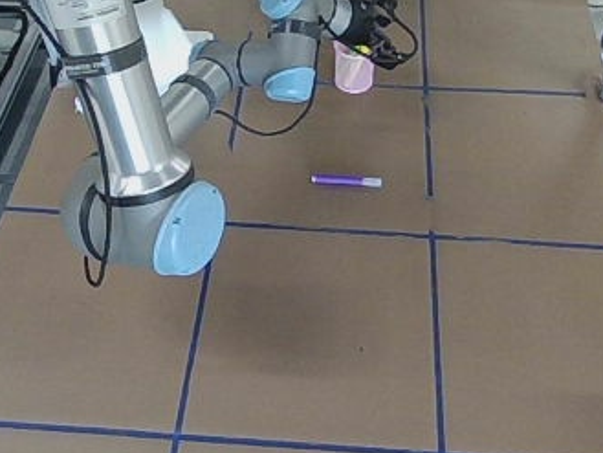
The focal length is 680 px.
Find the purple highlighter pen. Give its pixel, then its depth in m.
(338, 180), 1.308 m
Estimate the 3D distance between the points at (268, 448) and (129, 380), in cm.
25.1
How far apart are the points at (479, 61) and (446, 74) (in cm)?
8.6
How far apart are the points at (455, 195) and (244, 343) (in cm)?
50.2
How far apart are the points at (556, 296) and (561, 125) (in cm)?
42.4
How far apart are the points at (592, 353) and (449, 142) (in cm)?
50.6
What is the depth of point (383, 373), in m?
1.087
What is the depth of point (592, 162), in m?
1.348
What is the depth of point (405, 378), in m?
1.082
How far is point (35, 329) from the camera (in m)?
1.132
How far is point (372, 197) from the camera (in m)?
1.298
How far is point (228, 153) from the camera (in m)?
1.357
